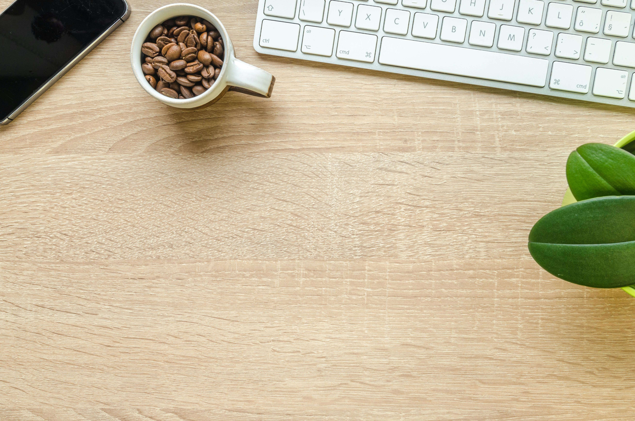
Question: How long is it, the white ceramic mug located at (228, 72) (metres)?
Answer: Roughly 0.090 m.

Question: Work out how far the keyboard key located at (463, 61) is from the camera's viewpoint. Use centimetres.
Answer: Roughly 36.4 cm.

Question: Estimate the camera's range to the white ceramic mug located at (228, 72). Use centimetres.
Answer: Roughly 34.0 cm.

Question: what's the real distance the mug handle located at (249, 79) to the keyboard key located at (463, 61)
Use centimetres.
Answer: Roughly 13.9 cm.

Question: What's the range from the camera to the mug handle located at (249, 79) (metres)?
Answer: Roughly 0.341 m.

